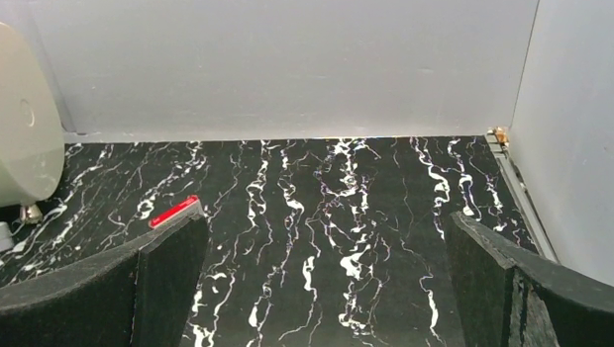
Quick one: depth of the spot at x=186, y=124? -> The distance from the camera to the spot at x=186, y=124 is 80cm.
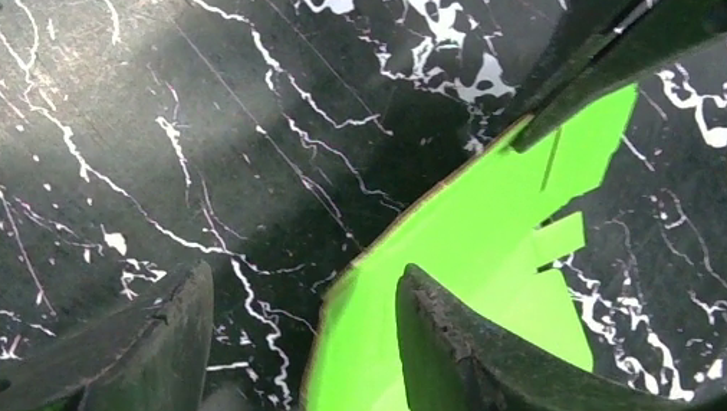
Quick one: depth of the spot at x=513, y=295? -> The distance from the camera to the spot at x=513, y=295 is 30cm.
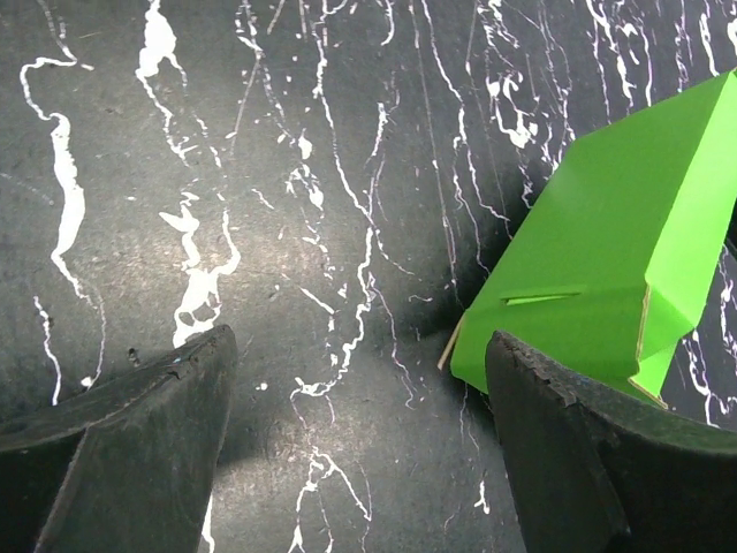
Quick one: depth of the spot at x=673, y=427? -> The distance from the camera to the spot at x=673, y=427 is 8cm.
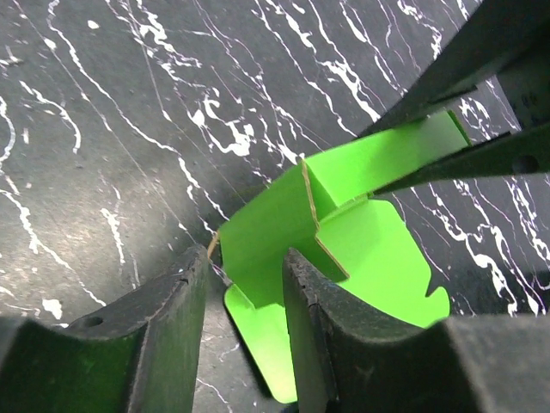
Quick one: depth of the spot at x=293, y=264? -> The distance from the camera to the spot at x=293, y=264 is 12cm.
